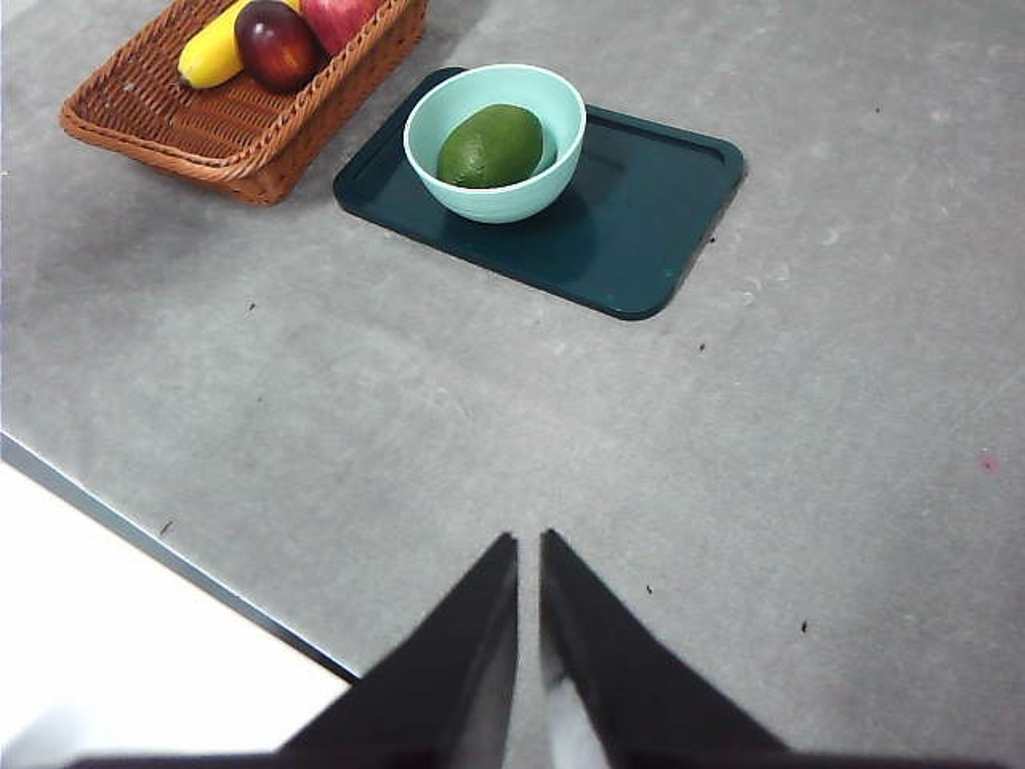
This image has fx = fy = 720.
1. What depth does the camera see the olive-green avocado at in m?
0.463 m.
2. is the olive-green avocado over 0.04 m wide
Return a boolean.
True
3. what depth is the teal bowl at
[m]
0.496 m.
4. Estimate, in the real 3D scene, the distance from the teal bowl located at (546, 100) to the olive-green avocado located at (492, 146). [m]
0.065 m.
